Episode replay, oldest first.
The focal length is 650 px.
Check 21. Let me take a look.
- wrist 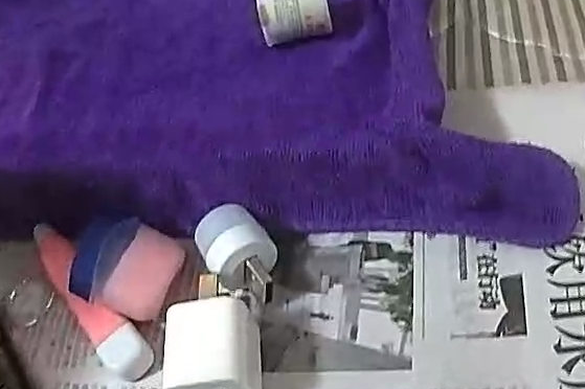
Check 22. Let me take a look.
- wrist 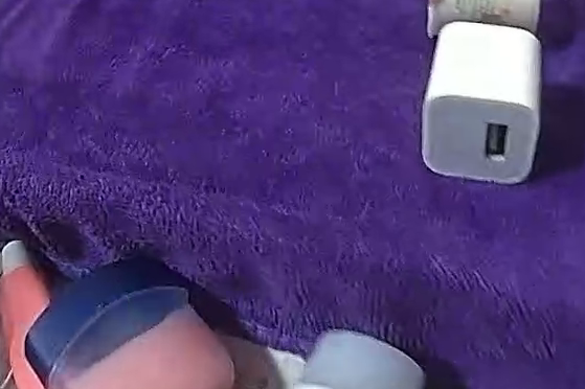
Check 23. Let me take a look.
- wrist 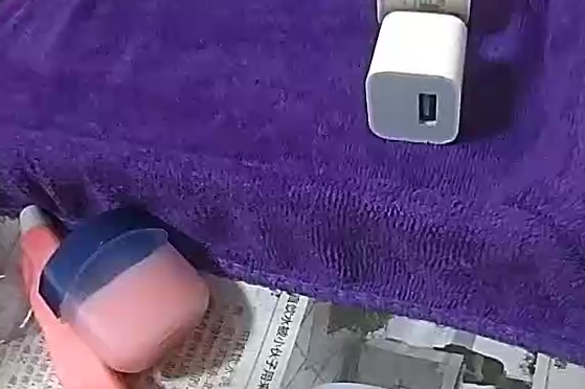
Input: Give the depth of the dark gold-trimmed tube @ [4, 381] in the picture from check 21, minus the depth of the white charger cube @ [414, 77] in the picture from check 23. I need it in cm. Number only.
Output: 3.4
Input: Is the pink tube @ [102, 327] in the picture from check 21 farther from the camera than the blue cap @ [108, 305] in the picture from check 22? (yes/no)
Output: Yes.
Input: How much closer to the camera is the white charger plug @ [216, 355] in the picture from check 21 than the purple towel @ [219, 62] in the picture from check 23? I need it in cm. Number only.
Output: 3.5
